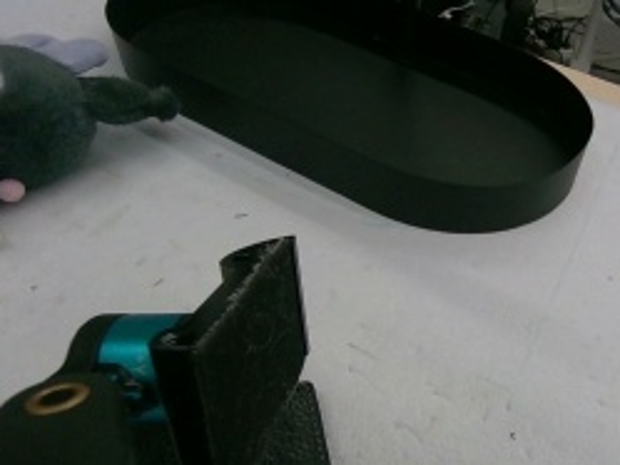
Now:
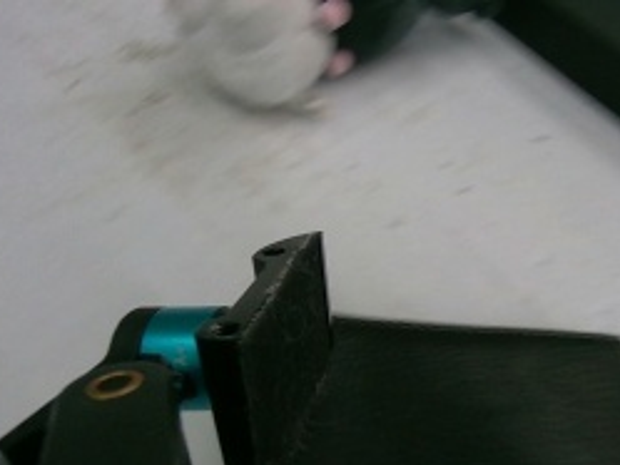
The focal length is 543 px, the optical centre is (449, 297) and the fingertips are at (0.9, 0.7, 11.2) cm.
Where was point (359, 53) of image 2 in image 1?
[28, 176]
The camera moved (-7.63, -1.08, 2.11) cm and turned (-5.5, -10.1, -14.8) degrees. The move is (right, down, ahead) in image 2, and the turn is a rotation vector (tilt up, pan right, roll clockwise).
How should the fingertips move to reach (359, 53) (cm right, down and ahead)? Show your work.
In image 1: (28, 176)
Lens distortion: small
Corrected for the turn = (28, 176) rotated by (5.5, 10.1, 14.8) degrees = (199, 51)
Shift in x = 199 - 359 = -160 px
Pixels from centre = 199 - 449 = -250 px
Depth = (focal length * move right - pixels from centre * move ahead) / shift = (543 * (-7.63) - (-250) * 2.11) / (-160) = (-4143.09 - (-527.5)) / (-160) = -3615.59 / (-160) = 22.6 cm
Right of the camera: about -3.8 cm
Down from the camera: about -10.3 cm
Offset = (right, down, depth) - fingertips = (-3.8, -10.3, 22.6) - (0.9, 0.7, 11.2) = (-4.7, -11.0, 11.4) cm
Is that point where the fingertips would close? no
